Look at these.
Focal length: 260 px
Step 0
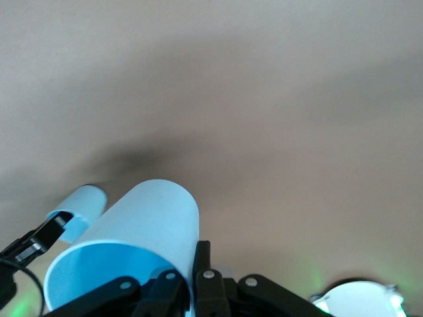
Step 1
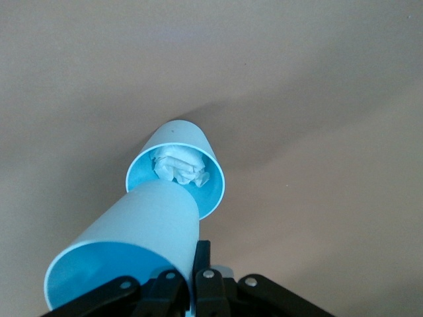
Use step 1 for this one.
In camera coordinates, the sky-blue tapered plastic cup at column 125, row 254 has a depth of 0.18 m.
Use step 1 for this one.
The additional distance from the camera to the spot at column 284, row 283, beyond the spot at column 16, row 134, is 0.14 m.
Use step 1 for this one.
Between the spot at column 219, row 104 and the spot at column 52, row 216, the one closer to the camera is the spot at column 219, row 104.
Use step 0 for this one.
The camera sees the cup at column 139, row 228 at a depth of 0.13 m.
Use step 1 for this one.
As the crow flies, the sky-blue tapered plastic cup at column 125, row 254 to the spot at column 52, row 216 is 0.16 m.
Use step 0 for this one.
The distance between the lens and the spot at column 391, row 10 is 0.31 m.
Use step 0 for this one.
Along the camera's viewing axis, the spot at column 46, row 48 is 0.35 m out.
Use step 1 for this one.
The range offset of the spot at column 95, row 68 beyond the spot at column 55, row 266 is 0.10 m.
